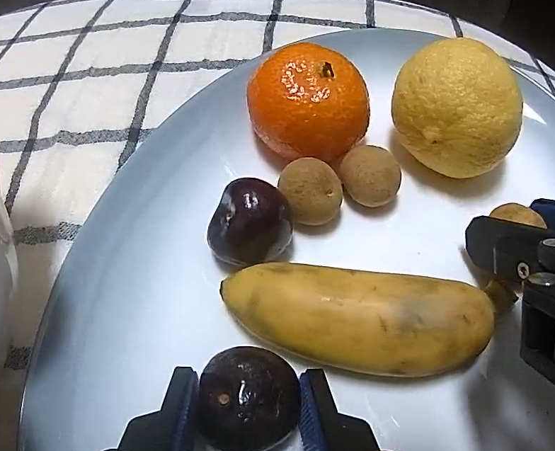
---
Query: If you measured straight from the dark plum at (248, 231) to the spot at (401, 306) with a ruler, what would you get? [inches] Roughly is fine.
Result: 2
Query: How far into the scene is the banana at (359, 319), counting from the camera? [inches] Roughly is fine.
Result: 4
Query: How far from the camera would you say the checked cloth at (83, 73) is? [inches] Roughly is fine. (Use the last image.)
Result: 9
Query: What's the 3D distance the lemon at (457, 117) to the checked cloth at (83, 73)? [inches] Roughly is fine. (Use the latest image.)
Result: 8
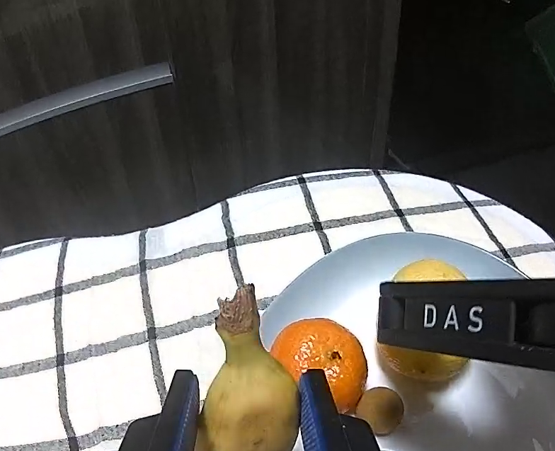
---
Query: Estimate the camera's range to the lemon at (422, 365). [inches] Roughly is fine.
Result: 7
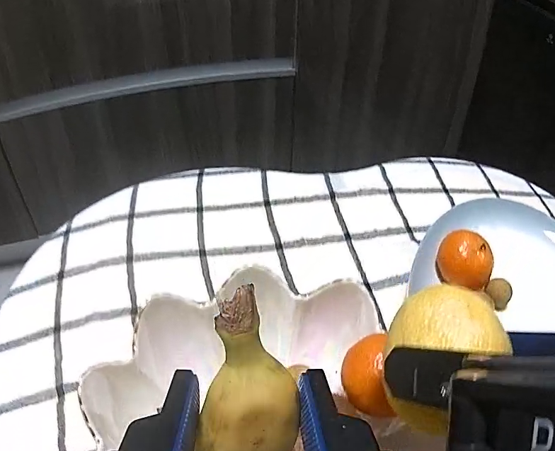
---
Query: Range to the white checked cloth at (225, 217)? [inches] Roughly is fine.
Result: 15
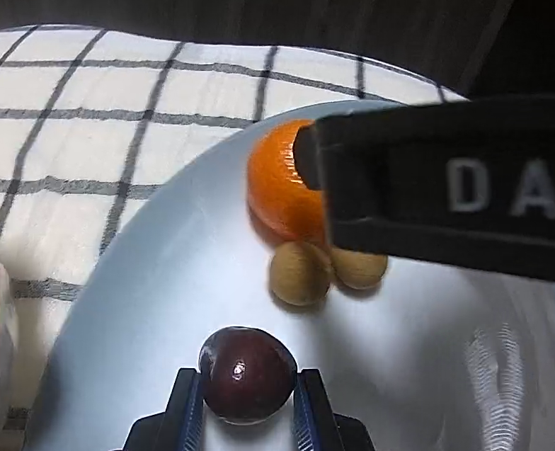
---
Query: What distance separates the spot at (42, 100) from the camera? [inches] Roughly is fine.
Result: 9
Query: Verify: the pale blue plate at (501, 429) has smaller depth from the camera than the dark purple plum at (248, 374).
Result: No
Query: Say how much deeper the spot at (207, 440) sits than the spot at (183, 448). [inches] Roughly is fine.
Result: 2
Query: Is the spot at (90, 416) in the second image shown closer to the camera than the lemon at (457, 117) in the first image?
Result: No
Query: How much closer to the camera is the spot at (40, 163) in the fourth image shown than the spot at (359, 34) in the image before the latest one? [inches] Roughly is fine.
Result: 23
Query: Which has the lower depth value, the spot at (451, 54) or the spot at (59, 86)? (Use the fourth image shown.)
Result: spot at (59, 86)
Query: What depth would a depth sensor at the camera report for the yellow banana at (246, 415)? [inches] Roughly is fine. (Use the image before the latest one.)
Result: 4
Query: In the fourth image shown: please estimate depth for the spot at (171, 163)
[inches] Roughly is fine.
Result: 8
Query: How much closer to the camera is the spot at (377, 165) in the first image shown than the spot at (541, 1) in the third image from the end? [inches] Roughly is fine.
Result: 10
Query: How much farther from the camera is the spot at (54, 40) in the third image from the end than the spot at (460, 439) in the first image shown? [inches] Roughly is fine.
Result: 17
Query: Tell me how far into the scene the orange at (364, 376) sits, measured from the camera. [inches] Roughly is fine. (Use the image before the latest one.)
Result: 8
